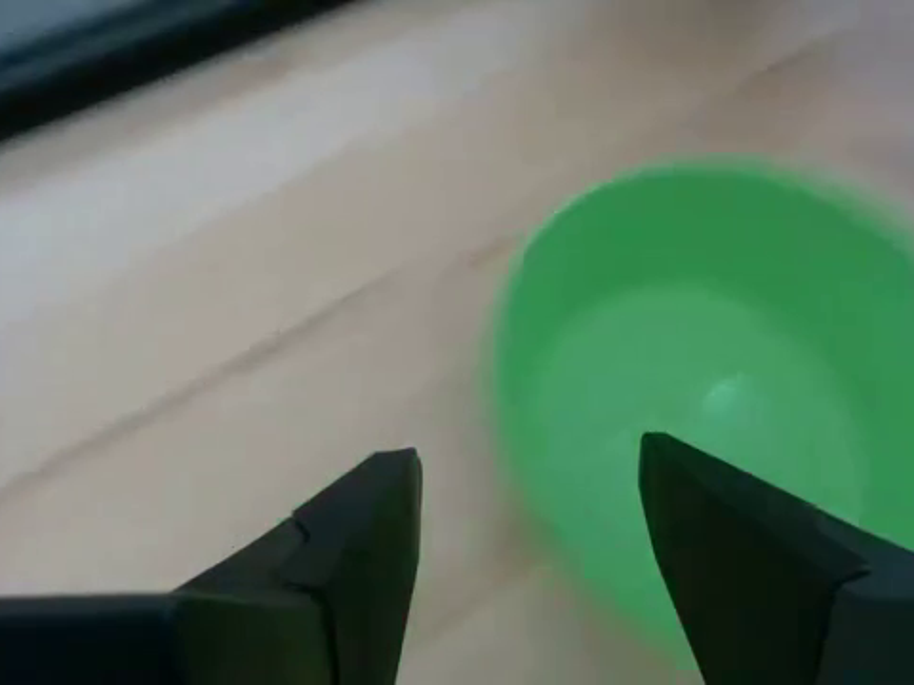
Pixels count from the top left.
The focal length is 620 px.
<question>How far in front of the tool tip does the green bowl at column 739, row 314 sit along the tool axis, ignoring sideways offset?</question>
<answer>Along the gripper's pointing direction, the green bowl lies ahead of the fingertips by 63 millimetres.</answer>
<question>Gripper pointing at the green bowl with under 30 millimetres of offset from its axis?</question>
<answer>no</answer>
